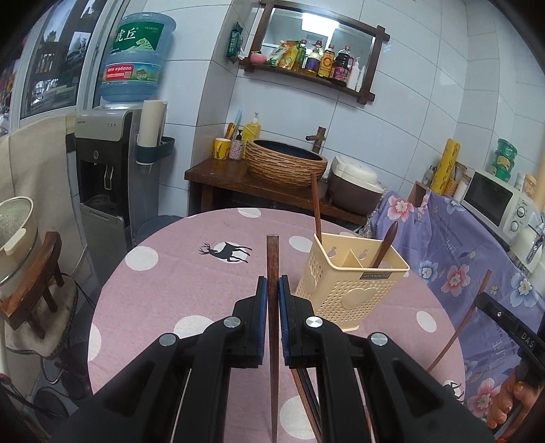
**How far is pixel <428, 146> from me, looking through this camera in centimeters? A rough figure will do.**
102 cm

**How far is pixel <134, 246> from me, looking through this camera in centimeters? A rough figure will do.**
76 cm

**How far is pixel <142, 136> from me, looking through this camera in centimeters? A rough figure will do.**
56 cm

